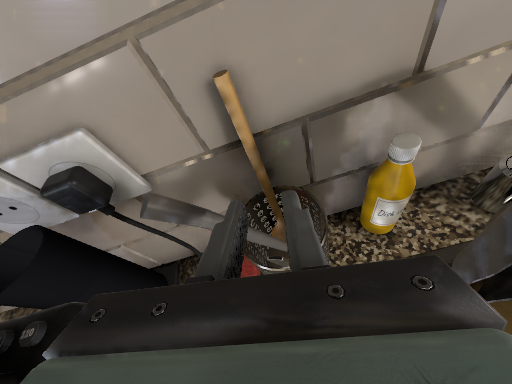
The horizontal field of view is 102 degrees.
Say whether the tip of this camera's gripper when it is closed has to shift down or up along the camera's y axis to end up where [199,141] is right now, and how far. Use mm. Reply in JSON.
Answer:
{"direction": "up", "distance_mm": 59}

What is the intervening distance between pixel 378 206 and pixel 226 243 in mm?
228

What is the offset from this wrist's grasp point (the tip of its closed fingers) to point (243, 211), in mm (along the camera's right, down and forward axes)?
(-15, 3, -9)

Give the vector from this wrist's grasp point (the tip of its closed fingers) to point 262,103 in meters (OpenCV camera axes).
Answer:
(-0.001, -0.086, 0.023)

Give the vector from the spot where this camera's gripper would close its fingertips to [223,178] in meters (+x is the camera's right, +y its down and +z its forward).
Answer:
(-0.044, -0.026, 0.086)

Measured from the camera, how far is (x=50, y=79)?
0.138 m

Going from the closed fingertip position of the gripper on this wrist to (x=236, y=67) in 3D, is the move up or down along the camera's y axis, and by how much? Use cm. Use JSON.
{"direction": "up", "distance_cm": 10.1}

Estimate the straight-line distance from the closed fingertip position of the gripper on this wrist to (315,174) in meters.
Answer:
0.133

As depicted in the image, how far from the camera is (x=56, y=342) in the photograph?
0.058 meters

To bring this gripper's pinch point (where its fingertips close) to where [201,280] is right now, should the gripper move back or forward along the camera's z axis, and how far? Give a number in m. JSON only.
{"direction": "back", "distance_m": 0.072}

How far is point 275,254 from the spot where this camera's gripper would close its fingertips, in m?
0.214

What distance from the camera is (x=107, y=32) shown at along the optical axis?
0.124 metres

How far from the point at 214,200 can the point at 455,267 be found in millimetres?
271

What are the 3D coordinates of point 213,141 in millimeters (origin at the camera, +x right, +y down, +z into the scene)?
(-40, -48, 197)

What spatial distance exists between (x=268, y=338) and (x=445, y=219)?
37.5 centimetres

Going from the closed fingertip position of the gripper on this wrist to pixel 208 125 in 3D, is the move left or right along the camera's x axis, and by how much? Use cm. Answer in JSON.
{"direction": "left", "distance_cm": 4.8}

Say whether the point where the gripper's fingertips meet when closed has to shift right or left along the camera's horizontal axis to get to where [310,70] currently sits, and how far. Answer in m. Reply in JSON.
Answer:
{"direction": "right", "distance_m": 0.036}

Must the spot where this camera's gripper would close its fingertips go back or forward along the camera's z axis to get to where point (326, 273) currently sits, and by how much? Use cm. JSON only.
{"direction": "back", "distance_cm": 9.3}

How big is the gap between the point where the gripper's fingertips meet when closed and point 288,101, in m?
0.095

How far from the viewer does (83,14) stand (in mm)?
116
